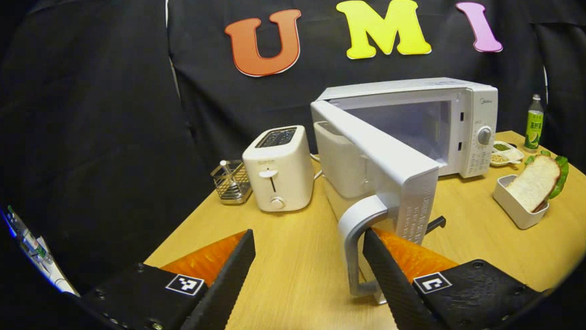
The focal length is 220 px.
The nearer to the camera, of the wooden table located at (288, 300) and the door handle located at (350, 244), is the door handle.
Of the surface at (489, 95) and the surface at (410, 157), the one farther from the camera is the surface at (489, 95).
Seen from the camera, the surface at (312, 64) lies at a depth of 708 mm.
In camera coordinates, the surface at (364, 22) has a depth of 607 mm.
